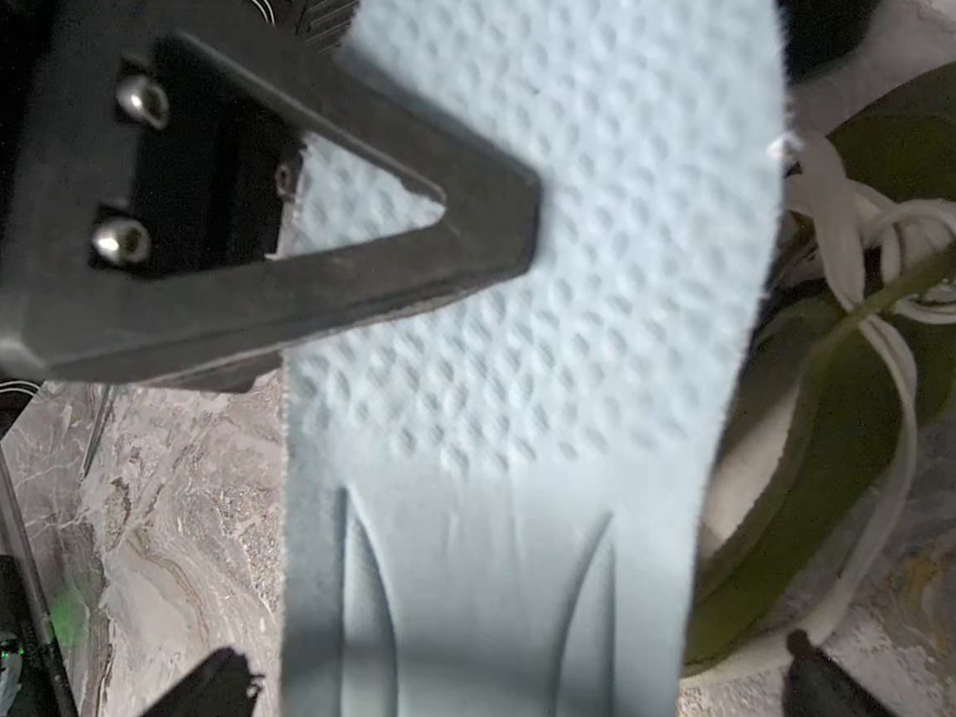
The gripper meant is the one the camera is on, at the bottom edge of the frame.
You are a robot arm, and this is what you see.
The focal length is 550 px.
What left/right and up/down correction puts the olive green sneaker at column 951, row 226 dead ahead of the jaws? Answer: Right by 10.9 centimetres / up by 5.5 centimetres
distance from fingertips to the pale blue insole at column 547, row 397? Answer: Roughly 4.7 centimetres
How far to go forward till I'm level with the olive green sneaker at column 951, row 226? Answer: Roughly 7.8 centimetres
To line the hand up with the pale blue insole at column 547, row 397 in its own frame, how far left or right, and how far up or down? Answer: Right by 0.4 centimetres / up by 4.5 centimetres
